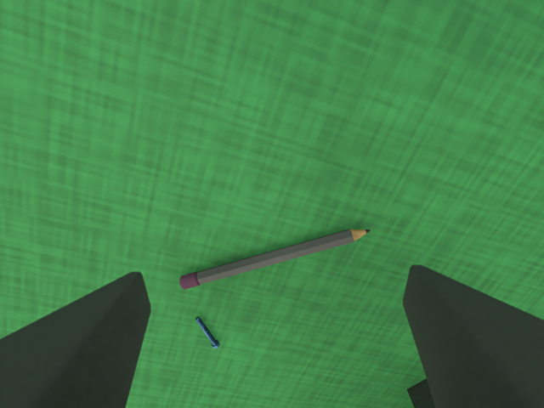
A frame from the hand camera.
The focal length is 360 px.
i need the depth for the bolt located at (207, 332) -> ~8.5 in.
How far is the bolt located at (207, 332) away from the pencil located at (271, 257)? -> ~2.8 in.
please estimate depth for the pencil located at (271, 257) -> ~7.3 in.
Tell me the distance from the viewpoint to the spot at (320, 139). -> ~6.4 in.
How far is the spot at (426, 308) from me, looking through this camera? -> ~3.3 in.
how far away is the spot at (138, 248) from the spot at (426, 308) -> ~5.8 in.
